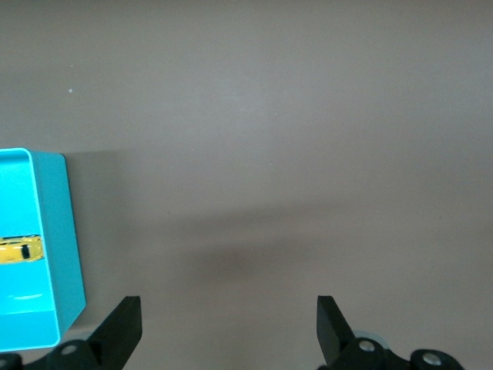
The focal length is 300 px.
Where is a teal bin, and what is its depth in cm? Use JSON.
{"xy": [41, 288], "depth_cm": 56.4}
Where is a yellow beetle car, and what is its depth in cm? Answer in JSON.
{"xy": [16, 248], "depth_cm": 50.6}
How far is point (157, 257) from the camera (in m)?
0.564
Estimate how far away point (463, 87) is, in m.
0.531
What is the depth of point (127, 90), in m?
0.517
